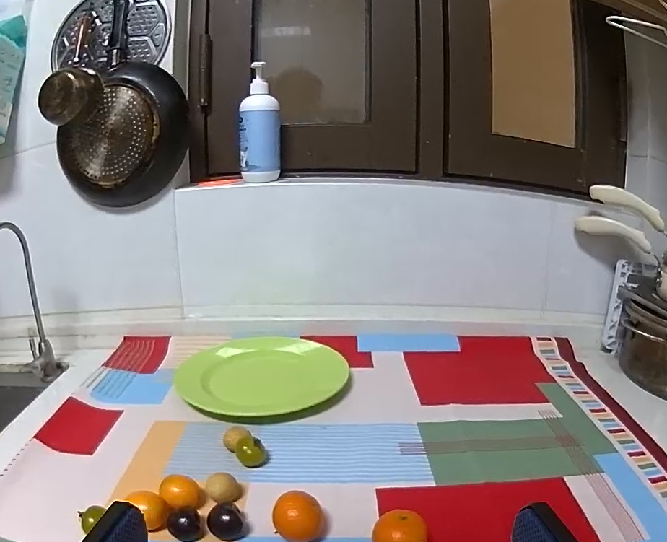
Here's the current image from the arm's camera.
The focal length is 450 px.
| the empty green plate at pixel (262, 377) or the spot at pixel (253, 504) in front | spot at pixel (253, 504) |
| range to the colourful patterned cloth at pixel (475, 374) (cm) | 57.2 |
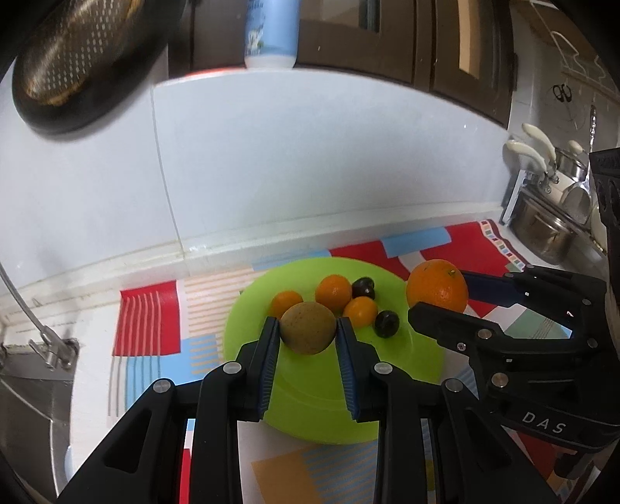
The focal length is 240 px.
| the round brownish-tan speckled fruit at pixel (308, 328) or the round lime-green plastic plate at pixel (317, 406) in front | round brownish-tan speckled fruit |
| range to the spot at pixel (115, 289) (cm) | 24.0 |
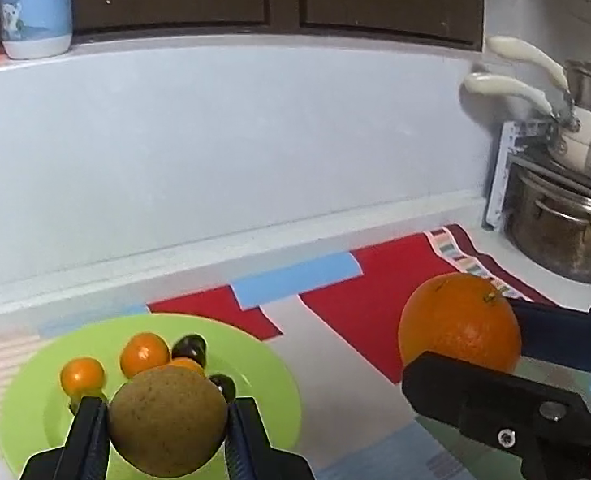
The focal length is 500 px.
| the brown-green round fruit at pixel (169, 422) or the green plate at pixel (270, 384) in front | brown-green round fruit |
| range to the spot at pixel (440, 429) (cm) | 35.9 |
